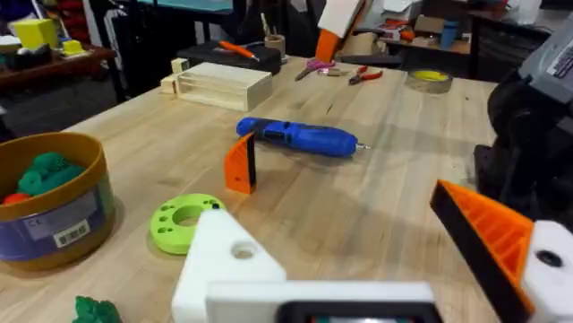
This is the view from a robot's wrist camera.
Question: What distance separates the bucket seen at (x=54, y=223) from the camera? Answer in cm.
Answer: 31.0 centimetres

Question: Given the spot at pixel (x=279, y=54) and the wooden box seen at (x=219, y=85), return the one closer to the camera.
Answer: The wooden box seen at (x=219, y=85)

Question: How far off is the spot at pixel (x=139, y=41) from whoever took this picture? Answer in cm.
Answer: 204.4 centimetres

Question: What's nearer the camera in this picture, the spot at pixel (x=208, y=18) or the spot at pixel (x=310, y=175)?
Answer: The spot at pixel (x=310, y=175)

